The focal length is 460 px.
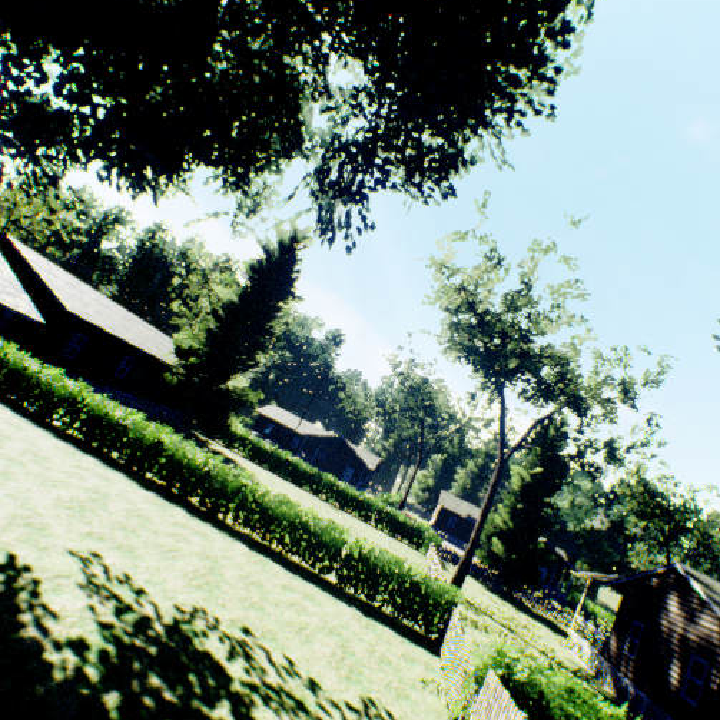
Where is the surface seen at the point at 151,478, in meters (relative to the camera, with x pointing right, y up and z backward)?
(-8.30, -4.76, -18.57)

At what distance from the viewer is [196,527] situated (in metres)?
15.3

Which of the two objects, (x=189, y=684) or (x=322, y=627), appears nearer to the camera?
(x=189, y=684)

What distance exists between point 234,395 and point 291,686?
104ft

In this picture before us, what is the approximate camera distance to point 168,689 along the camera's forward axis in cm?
688

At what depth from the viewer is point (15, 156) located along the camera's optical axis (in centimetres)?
1172

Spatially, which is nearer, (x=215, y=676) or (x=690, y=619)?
(x=215, y=676)

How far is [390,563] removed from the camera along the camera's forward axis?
1628 centimetres

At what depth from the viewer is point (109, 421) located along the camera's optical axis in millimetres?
19033

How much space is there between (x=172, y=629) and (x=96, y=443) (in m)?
12.6

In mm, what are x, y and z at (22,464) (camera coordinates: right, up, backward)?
(-9425, -2939, -13178)

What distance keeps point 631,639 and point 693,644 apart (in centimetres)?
501

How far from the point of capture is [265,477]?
36.6m

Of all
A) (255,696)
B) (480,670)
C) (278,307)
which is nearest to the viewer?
(255,696)

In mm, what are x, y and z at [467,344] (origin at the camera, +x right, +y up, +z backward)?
(6634, 947, -27834)

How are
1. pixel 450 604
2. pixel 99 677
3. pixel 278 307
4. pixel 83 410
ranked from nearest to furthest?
1. pixel 99 677
2. pixel 450 604
3. pixel 83 410
4. pixel 278 307

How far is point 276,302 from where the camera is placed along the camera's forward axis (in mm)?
40361

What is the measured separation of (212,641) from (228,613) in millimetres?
1516

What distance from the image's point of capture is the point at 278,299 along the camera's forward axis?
40.4 metres

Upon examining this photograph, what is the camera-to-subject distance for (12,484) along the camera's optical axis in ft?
37.7

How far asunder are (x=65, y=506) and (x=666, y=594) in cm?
2420

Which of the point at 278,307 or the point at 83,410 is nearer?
the point at 83,410

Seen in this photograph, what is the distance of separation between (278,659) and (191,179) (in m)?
16.1
